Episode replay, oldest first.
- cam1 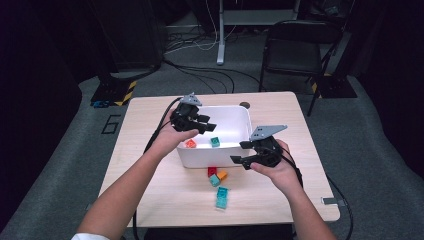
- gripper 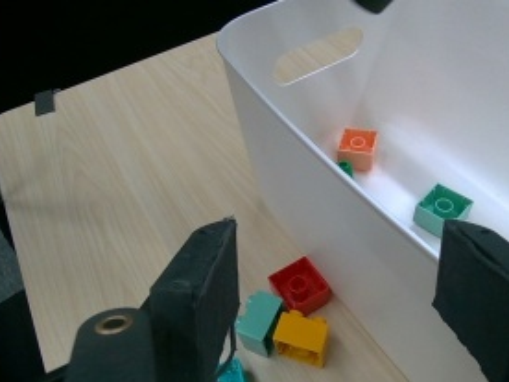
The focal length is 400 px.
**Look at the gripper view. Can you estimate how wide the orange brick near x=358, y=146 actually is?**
I'd put it at 0.032 meters.

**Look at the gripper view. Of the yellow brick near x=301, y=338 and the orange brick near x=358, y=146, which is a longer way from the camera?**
The orange brick is further.

